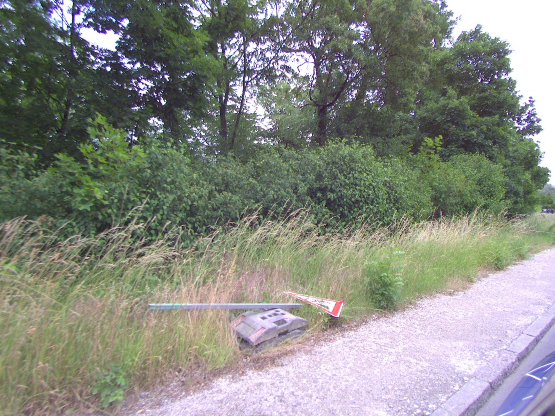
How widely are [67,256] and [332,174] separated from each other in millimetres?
4728

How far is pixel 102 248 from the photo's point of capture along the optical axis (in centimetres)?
395

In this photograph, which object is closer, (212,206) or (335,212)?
(212,206)

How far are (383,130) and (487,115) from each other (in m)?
7.37

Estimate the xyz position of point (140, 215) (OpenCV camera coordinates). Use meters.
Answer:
(-1.74, 0.09, 4.29)

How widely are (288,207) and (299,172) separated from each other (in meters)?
1.06

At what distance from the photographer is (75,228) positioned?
12.5 feet

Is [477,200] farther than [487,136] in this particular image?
No

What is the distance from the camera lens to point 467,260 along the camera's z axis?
7.17 meters

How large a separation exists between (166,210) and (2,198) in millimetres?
1897

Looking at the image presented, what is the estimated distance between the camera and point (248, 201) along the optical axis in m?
6.15

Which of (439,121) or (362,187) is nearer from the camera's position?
(362,187)

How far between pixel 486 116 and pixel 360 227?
14.2 meters

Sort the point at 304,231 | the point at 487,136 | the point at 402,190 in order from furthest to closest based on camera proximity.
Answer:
1. the point at 487,136
2. the point at 402,190
3. the point at 304,231

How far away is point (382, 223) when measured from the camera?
25.8 ft

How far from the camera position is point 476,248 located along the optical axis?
8161 mm

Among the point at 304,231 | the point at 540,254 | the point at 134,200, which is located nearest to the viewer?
the point at 134,200

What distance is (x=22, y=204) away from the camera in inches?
146

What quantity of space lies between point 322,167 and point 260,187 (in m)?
1.57

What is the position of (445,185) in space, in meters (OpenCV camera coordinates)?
(5.53, -0.70, 11.63)

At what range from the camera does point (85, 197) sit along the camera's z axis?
4.04m

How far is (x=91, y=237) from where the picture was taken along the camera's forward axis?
164 inches

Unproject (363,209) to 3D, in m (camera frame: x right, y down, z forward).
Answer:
(1.73, 0.02, 7.10)
